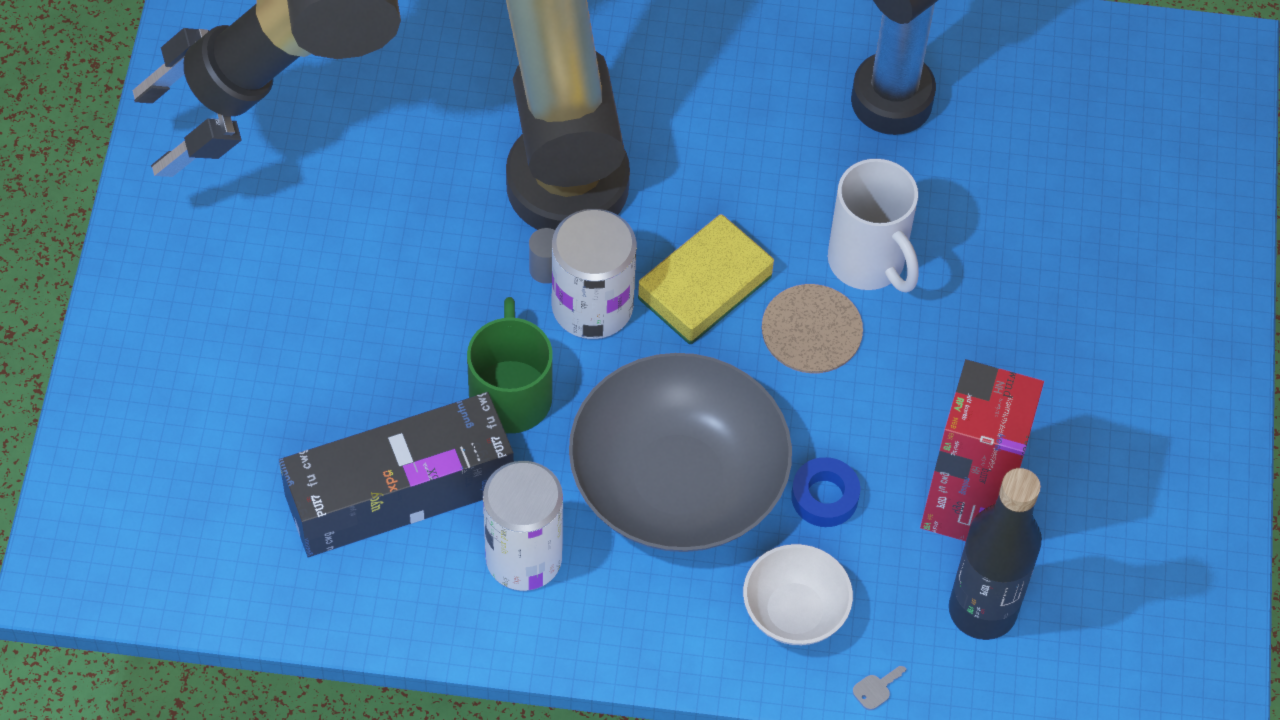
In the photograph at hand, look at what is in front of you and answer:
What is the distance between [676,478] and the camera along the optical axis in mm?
2563

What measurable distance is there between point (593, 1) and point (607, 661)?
692 millimetres

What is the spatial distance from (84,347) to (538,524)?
1.594ft

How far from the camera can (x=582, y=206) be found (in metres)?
2.66

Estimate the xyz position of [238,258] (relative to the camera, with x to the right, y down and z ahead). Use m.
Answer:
(-0.366, -0.093, 2.667)

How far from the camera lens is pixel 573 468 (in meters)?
2.51

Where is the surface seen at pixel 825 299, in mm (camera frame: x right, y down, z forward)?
(169, -55, 2658)

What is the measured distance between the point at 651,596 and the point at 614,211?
0.38m

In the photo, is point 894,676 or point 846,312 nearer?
point 894,676

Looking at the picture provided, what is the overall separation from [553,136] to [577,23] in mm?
139

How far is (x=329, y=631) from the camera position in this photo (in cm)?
248.6

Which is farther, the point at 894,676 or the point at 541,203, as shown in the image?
the point at 541,203

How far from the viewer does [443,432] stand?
2.50 m

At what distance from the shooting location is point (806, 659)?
248.5 centimetres

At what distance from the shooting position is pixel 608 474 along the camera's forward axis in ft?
8.39

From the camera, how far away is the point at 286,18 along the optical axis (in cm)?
234.9
